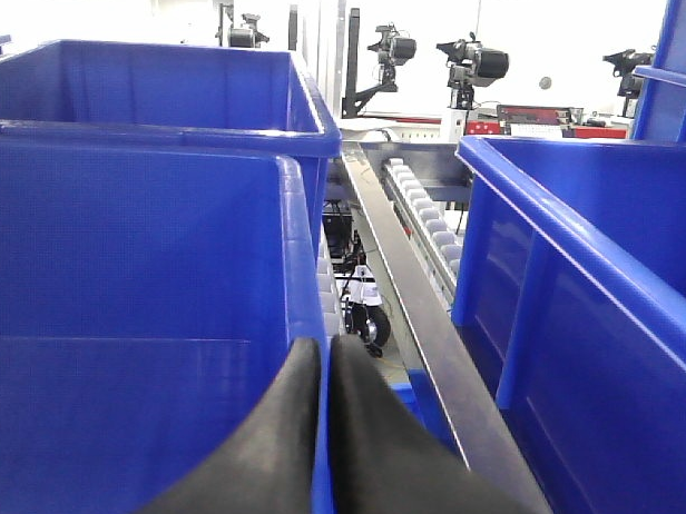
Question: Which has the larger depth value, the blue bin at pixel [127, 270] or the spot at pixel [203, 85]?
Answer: The spot at pixel [203, 85]

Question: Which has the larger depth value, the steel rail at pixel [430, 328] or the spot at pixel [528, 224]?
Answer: The steel rail at pixel [430, 328]

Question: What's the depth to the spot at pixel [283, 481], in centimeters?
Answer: 6.7 cm

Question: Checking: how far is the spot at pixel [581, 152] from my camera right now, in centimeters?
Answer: 46.6 cm

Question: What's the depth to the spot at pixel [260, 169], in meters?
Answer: 0.386 m

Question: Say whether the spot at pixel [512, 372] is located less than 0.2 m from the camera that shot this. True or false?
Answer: False

